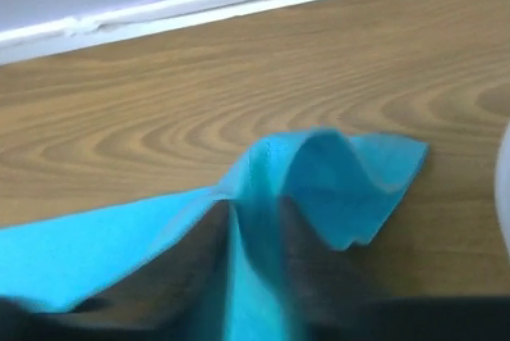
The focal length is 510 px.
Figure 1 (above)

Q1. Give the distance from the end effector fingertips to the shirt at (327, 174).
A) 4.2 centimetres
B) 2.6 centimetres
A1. A

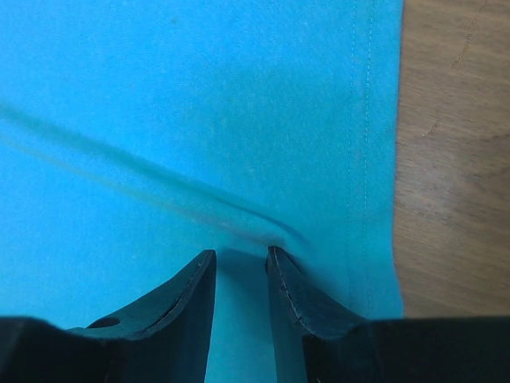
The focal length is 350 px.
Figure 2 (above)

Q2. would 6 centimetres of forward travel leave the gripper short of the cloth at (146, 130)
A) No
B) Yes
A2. A

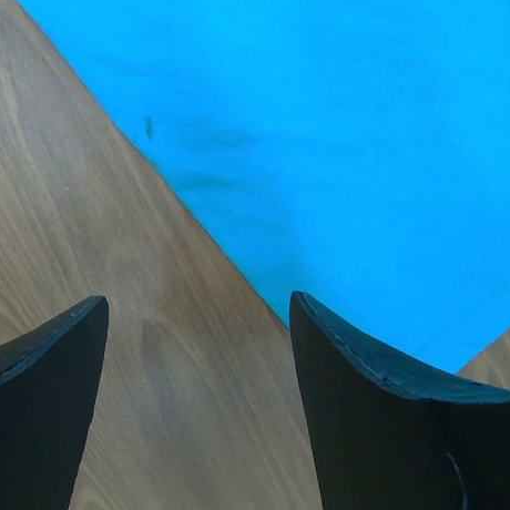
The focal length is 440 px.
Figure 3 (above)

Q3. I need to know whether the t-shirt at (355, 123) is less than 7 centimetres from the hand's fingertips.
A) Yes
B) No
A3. B

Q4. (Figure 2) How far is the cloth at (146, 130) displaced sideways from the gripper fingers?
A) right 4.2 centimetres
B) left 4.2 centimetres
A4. B

